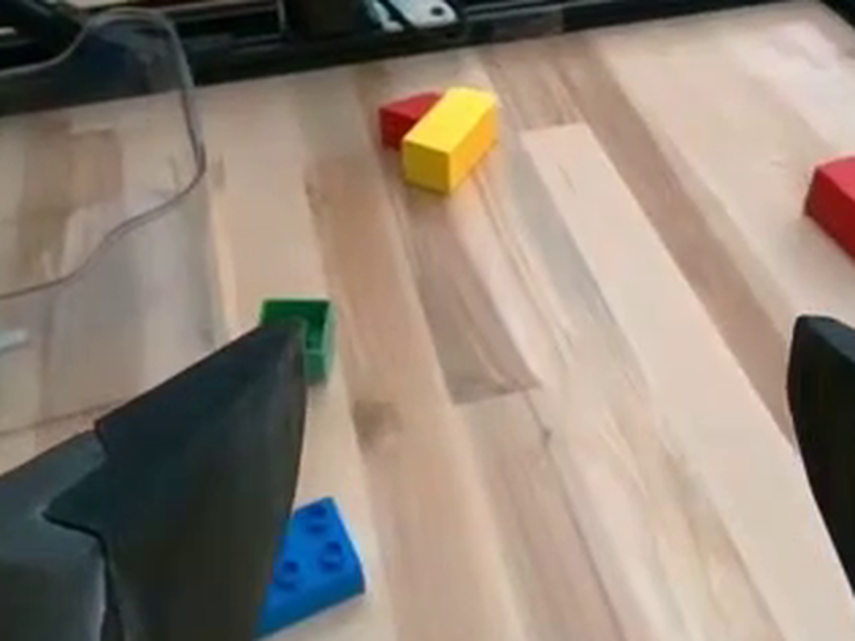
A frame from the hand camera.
- Compared with the blue block located at x=317, y=574, is the yellow block located at x=450, y=139 farther from the camera or closer to it?
= farther
- Find the blue block located at x=317, y=574 in the image. Is the yellow block located at x=450, y=139 to the right or left of it?
= right
- Within the camera frame, is the blue block located at x=317, y=574 situated up or down from the yellow block located at x=450, y=139?
= down
- If the gripper fingers can only open to 70 mm, is the yellow block located at x=450, y=139 narrow enough to fit between them?
= yep
